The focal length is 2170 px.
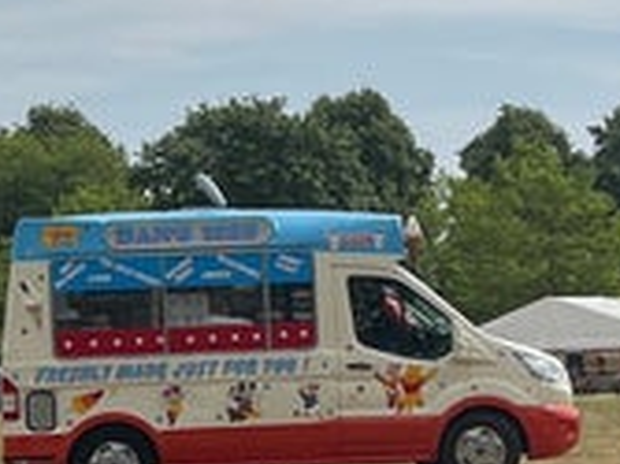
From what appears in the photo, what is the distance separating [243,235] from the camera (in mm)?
20123

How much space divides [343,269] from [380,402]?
1.29 meters

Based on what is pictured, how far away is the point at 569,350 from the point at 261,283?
1939 inches

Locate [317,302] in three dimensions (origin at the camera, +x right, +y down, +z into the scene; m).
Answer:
(0.07, 0.66, 20.14)

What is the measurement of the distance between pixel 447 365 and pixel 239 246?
7.37 feet

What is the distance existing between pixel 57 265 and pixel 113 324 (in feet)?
2.47

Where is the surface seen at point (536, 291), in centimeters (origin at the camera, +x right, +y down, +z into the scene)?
(820, 216, 7904)

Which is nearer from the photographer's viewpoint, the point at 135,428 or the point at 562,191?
the point at 135,428

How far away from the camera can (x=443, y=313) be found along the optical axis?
20.2 meters

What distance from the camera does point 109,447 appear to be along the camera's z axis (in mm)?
19924

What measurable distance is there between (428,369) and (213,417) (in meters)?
2.08

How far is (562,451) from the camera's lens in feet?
68.2

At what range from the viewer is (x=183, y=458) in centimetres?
1994

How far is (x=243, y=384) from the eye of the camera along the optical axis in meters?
20.0

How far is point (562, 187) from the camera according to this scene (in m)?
80.0

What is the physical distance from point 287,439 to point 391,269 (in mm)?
1870

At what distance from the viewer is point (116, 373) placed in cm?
1991

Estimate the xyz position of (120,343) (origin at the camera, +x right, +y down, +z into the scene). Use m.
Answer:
(-1.74, 1.03, 19.94)

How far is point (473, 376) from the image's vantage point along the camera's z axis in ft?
67.0
